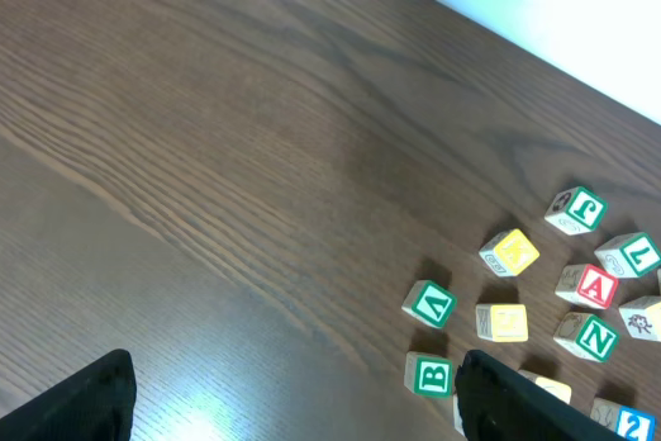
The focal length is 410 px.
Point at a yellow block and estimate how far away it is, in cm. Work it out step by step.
Position in the image: (516, 251)
Edge pixels: (504, 238), (527, 265)
Apparent size = √((527 − 504)² + (265 − 238)²) = 35 px
Real size ≈ 3.0 cm
Depth = focal length × real size / apparent size = 410 × 3.0 / 35 = 35.1 cm
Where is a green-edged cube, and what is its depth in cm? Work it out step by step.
Position in the image: (429, 303)
Edge pixels: (411, 292), (449, 314)
Apparent size = √((449 − 411)² + (314 − 292)²) = 44 px
Real size ≈ 3.6 cm
Depth = focal length × real size / apparent size = 410 × 3.6 / 44 = 33.5 cm
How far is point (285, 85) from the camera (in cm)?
40.5
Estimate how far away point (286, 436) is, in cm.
35.8
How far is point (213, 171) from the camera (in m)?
0.392
